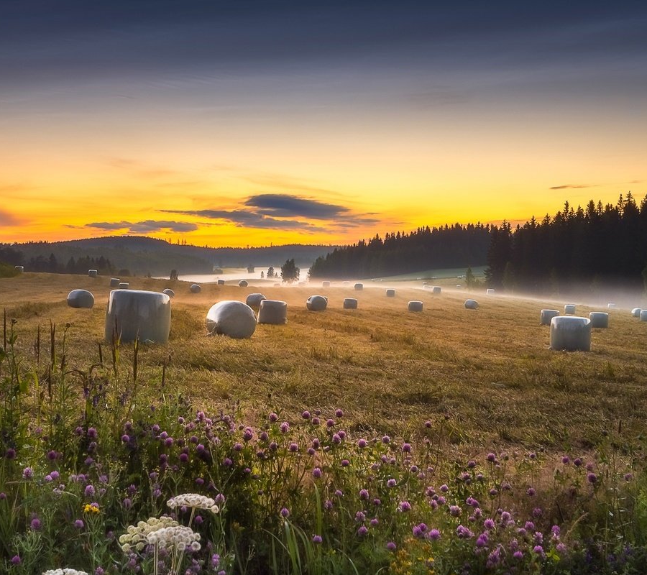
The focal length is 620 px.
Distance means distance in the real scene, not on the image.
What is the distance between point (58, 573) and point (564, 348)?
20932 mm

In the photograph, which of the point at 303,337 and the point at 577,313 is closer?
the point at 303,337

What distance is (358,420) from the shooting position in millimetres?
9325

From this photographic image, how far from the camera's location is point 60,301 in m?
33.4

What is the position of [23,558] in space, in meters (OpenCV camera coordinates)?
(-1.63, 1.47, 3.32)

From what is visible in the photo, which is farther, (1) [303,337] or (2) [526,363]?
(1) [303,337]

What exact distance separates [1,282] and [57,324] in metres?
41.1

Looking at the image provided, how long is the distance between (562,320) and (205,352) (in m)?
12.5

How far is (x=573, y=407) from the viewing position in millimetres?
11241

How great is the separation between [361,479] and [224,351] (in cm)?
1171

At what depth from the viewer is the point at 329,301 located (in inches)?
1946

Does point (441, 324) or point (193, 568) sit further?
point (441, 324)

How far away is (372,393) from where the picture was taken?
11.5 m

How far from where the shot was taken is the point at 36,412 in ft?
27.1

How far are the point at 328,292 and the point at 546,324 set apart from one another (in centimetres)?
3313

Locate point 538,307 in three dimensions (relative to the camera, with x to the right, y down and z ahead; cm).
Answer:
(1869, 179, 5377)

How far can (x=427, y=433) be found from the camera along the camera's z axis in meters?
8.05

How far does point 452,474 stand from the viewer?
4976 mm

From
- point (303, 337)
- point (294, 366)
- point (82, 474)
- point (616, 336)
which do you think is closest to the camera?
point (82, 474)

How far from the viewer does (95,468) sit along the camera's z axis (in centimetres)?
430

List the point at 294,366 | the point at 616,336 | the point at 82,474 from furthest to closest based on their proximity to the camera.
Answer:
1. the point at 616,336
2. the point at 294,366
3. the point at 82,474

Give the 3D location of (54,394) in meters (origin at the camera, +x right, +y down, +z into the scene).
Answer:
(-2.89, 1.15, 6.57)

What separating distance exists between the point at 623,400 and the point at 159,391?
873 cm
